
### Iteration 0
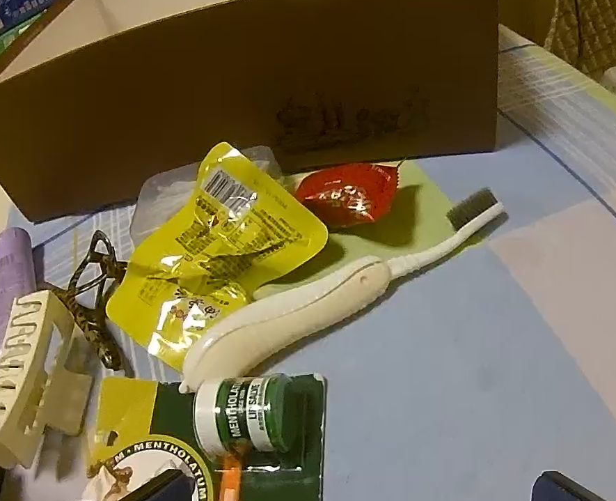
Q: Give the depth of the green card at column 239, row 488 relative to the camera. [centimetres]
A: 19.7 cm
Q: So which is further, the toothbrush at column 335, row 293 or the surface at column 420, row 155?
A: The surface at column 420, row 155
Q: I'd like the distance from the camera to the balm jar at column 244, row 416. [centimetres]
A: 18.8 cm

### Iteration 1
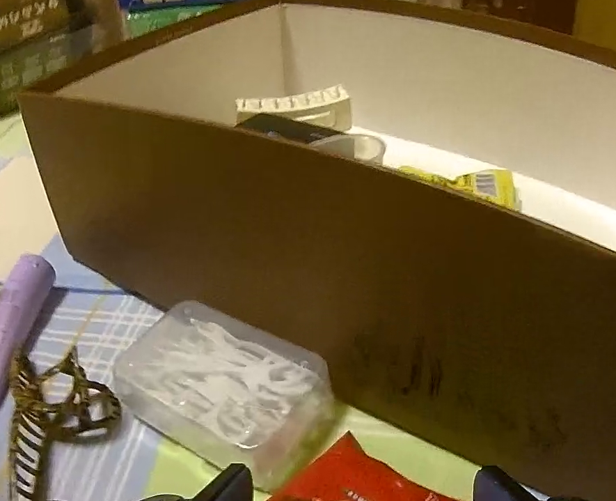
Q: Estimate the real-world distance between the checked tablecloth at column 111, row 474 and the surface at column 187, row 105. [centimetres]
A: 26.6 cm
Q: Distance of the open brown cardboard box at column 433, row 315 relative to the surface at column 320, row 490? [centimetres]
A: 7.1 cm
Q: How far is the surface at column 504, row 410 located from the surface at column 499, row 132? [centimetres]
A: 26.0 cm
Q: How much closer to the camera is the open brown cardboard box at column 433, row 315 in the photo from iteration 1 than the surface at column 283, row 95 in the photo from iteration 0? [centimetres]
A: 12.1 cm
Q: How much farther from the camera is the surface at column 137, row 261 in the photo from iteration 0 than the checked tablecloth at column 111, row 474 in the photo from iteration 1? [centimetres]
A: 7.0 cm
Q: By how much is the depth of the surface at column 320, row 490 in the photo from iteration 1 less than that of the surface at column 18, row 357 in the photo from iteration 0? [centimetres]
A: 6.2 cm
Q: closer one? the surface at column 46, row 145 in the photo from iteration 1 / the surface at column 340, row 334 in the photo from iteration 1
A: The surface at column 340, row 334 in the photo from iteration 1
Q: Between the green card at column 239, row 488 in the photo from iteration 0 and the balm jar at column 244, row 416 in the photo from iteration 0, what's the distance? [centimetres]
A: 3.6 cm
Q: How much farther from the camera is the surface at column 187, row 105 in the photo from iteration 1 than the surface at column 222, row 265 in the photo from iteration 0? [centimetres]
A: 11.6 cm
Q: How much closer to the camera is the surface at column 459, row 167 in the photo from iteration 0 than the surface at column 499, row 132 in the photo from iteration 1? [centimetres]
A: 6.9 cm
